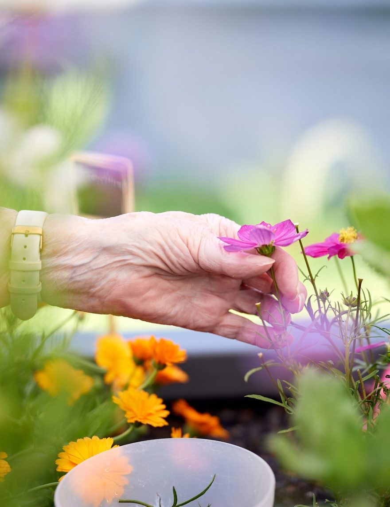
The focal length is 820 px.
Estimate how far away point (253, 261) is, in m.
0.511
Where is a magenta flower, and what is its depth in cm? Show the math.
Position in the image: (263, 237)
Edge pixels: (219, 238), (307, 230)
Apparent size = sqrt((307 - 219)^2 + (238 - 230)^2) = 88 px
Real size: about 5.0 cm
Distance from the camera = focal length * real size / apparent size = 820 * 5.0 / 88 = 46.6 cm
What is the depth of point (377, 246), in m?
0.310
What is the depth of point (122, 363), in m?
0.642
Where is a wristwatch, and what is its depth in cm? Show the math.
Position in the image: (26, 263)
Edge pixels: (22, 319), (29, 210)
Apparent size = sqrt((29 - 22)^2 + (319 - 210)^2) = 109 px
Real size: about 7.4 cm
Distance from the camera = focal length * real size / apparent size = 820 * 7.4 / 109 = 55.7 cm
